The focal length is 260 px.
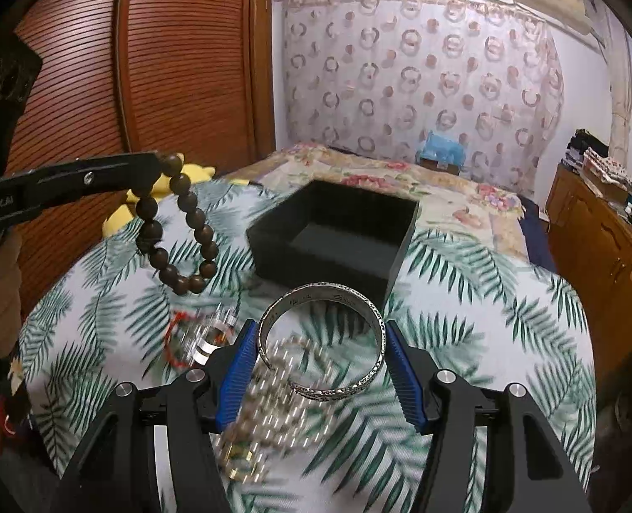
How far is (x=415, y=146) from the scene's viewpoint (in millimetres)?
1809

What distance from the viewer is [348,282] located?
0.191 metres

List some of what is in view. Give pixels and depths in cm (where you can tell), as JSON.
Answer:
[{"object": "silver cuff bangle", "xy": [343, 294]}, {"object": "bead bracelet", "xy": [177, 235]}, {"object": "red cord", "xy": [174, 344]}, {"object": "black open box", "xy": [322, 269], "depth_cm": 19.6}, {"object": "gold ring", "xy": [239, 468]}]

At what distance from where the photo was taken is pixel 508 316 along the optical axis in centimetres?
19.5

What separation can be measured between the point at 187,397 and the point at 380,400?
137 millimetres

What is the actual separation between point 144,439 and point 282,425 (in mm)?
104

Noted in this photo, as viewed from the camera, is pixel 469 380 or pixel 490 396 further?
pixel 469 380

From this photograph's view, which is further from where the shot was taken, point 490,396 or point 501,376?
point 501,376

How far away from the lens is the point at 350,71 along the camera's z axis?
1652 millimetres

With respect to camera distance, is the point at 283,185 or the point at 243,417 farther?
the point at 283,185

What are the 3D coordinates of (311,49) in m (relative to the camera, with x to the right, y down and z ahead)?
(-0.052, -1.751, 1.645)

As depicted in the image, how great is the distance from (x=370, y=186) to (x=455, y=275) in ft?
3.061

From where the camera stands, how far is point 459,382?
0.067m

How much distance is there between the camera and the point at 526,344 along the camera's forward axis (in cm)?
16.9

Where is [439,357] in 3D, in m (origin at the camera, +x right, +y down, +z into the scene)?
(0.098, 0.080, 0.176)

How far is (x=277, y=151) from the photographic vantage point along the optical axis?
4.676 ft

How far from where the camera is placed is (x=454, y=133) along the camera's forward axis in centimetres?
158.8

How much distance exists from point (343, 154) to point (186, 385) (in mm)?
1479
